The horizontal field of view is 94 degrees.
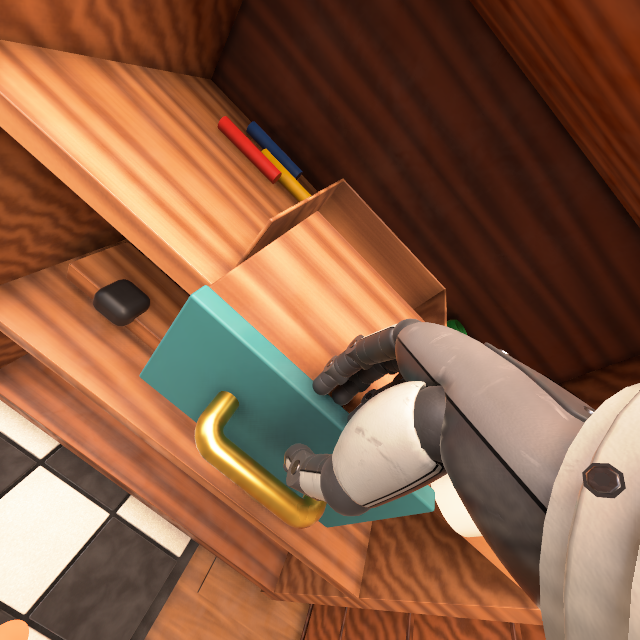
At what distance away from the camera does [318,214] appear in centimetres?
30.8

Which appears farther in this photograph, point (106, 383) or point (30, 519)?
point (30, 519)

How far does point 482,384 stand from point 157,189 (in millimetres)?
376

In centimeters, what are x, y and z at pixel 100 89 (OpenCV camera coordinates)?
(-26.3, -27.6, 35.6)

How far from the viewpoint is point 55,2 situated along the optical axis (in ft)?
1.02

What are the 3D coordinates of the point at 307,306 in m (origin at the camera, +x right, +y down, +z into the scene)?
(-0.009, -0.010, 0.214)

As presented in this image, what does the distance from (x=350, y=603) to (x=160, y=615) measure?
0.49m

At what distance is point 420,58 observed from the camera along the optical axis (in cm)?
46.0

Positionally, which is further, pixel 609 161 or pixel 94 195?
pixel 609 161

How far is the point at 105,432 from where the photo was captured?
0.82 metres

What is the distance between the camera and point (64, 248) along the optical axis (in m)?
0.60

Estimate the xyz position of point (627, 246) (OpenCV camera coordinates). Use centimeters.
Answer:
(51.6, -12.3, 49.8)

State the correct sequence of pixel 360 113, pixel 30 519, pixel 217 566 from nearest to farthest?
pixel 360 113 → pixel 30 519 → pixel 217 566

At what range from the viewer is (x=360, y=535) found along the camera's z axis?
74.0 cm

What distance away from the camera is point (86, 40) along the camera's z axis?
1.180 feet

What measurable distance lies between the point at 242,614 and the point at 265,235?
112.4cm

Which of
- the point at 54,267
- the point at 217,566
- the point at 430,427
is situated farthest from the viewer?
the point at 217,566

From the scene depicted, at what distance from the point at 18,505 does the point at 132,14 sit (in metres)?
0.99

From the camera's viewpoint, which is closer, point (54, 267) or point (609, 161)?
point (609, 161)

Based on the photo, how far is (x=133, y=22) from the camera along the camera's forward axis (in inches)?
15.20

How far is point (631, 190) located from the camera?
0.40m

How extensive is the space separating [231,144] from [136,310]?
36.3 centimetres

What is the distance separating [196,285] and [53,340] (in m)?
0.44
